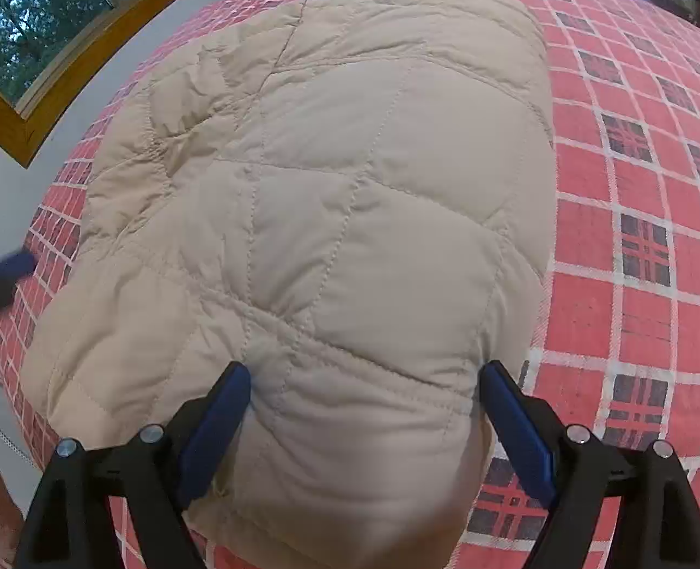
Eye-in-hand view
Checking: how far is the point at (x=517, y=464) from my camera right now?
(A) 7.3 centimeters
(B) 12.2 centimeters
(A) 7.3 centimeters
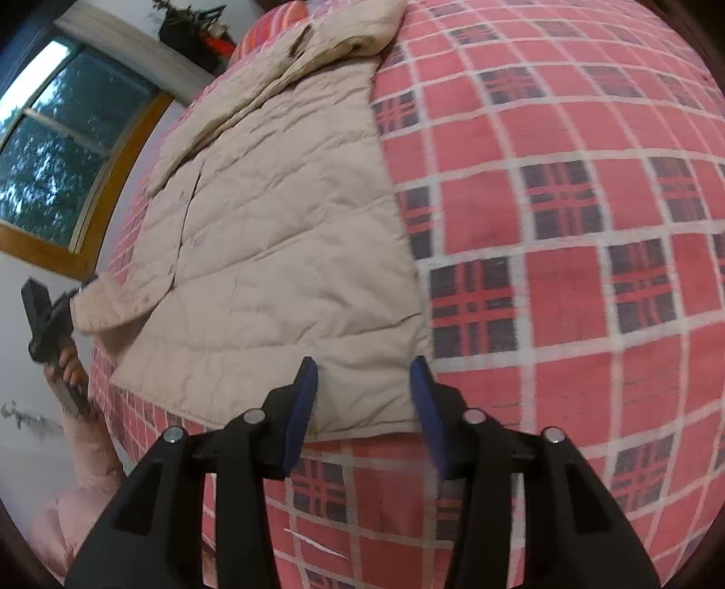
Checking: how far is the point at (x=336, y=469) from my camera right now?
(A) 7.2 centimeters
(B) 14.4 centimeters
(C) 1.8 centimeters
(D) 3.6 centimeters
(B) 14.4 centimeters
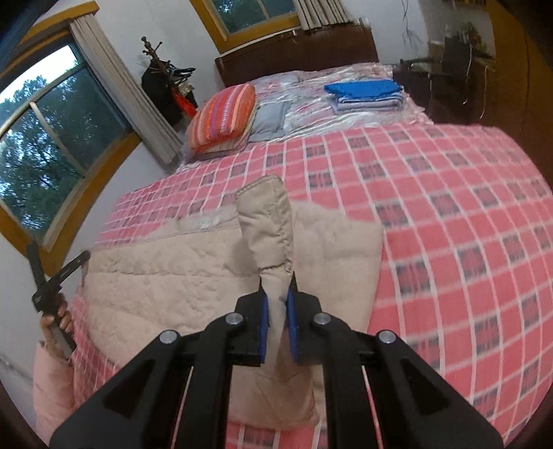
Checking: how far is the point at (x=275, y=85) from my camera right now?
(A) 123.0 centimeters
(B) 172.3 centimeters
(B) 172.3 centimeters
